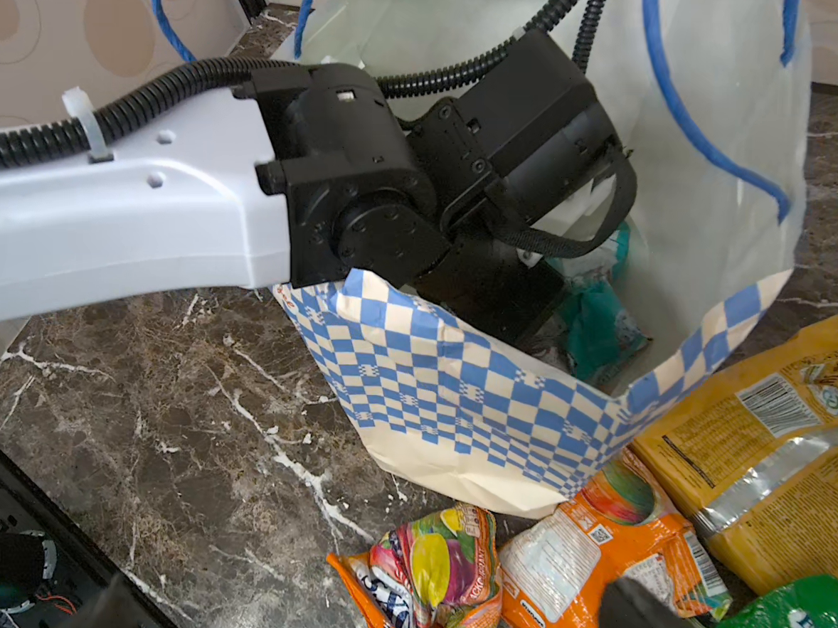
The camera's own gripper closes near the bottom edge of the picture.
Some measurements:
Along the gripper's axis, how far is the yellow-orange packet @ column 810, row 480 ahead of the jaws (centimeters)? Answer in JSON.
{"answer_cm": 18.8}
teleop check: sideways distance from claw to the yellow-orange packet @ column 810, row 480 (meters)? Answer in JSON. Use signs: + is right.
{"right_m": 0.296}
